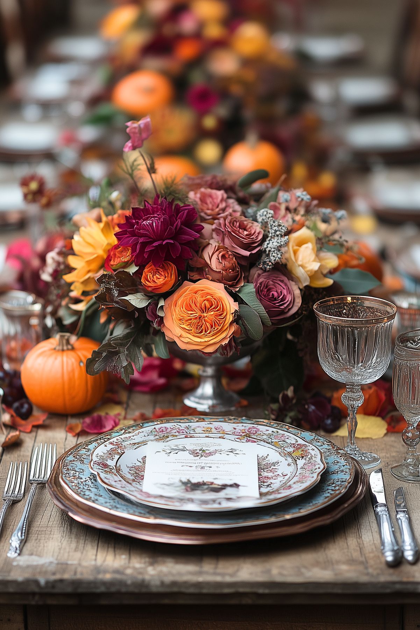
Prompt: How wide is the crystal wine glass at (355, 352), so I know how far to open the claw (metres)?
Response: 0.08 meters

Prompt: The copper charger plate at (203, 533) — how long is it (metres)?
Response: 0.28 meters

Prompt: How long is the printed menu card at (202, 468) at its longest point (metres)?
Response: 0.12 meters

Prompt: How far is the printed menu card at (202, 468) from me, looking through this camera (metres)?
Response: 1.21 meters

Prompt: If you measured the crystal wine glass at (355, 352) with a tape, what would you get along its longest side (metres)?
Response: 0.19 meters

